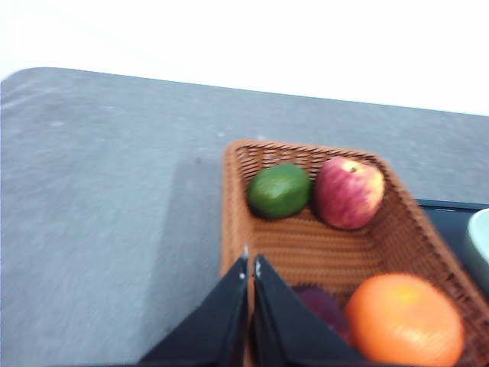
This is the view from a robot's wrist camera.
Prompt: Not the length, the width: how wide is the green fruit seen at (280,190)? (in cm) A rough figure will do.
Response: 7 cm

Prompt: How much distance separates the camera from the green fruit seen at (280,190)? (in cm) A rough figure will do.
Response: 35 cm

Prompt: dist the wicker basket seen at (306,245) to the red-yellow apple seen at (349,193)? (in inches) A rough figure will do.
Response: 3 in

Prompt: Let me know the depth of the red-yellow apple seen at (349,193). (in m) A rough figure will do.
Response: 0.35 m

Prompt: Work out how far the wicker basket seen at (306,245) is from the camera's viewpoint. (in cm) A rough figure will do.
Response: 36 cm

